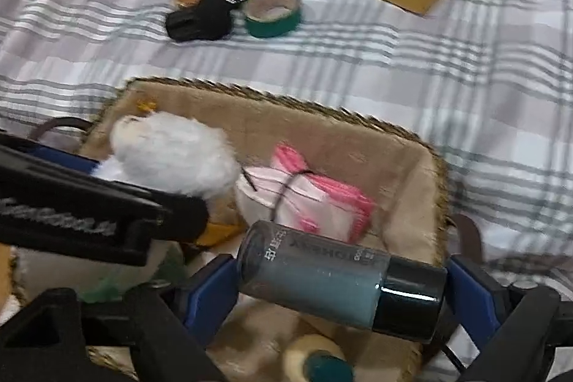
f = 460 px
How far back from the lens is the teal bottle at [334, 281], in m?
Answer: 0.127 m
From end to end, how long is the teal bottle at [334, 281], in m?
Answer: 0.062 m
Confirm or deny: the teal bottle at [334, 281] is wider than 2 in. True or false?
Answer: false
